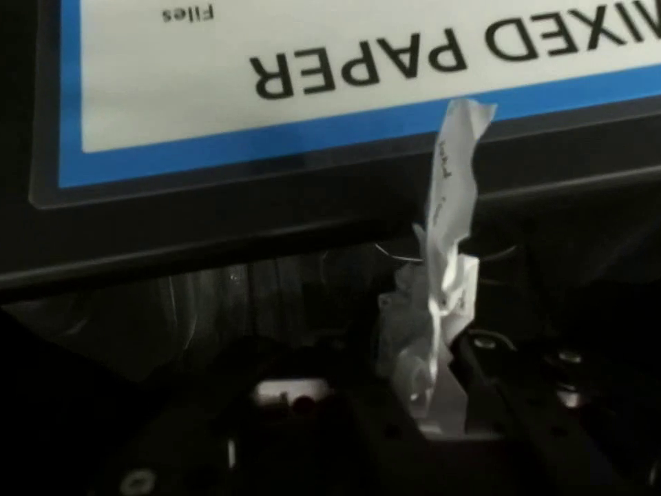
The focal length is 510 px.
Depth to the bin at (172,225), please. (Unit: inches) Its depth is about 5.5in.
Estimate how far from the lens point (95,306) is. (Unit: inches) I'd say 9.7in.
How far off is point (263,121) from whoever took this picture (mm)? The camera is 152mm from point (263,121).
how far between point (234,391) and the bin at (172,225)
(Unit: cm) Around 5.5cm.
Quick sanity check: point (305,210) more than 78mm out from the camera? Yes.
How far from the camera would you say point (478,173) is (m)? Maybe 0.148m.
